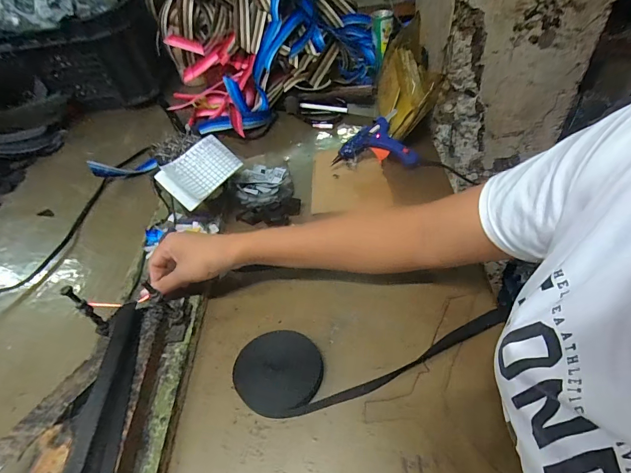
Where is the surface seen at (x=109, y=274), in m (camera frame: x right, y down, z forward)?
(-0.273, 0.051, 0.515)

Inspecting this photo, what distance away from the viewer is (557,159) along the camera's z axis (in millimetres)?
245

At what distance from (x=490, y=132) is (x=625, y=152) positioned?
1.359 ft

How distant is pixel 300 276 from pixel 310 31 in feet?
2.076

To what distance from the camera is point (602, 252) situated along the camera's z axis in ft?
0.656

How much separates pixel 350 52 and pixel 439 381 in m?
0.811

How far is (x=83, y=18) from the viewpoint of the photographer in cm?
77.2

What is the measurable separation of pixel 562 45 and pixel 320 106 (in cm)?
44.6

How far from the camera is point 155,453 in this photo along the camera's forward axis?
33.8cm

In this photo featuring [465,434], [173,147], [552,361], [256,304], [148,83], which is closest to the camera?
[552,361]

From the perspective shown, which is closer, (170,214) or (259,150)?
(170,214)

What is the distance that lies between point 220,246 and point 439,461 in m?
0.307

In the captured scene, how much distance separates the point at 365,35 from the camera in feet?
2.886

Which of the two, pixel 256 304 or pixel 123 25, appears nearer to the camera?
pixel 256 304

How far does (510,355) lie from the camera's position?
249 millimetres

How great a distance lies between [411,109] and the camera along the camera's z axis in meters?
0.587

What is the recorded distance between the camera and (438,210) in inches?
13.98

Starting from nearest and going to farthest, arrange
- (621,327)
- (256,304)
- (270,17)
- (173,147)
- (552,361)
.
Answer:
(621,327), (552,361), (256,304), (173,147), (270,17)

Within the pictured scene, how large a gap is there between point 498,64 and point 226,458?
0.599m

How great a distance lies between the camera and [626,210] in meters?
0.190

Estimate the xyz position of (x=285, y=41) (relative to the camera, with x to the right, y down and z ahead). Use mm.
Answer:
(-62, -436, 806)

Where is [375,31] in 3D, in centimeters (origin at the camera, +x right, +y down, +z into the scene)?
(14.6, -48.4, 83.0)
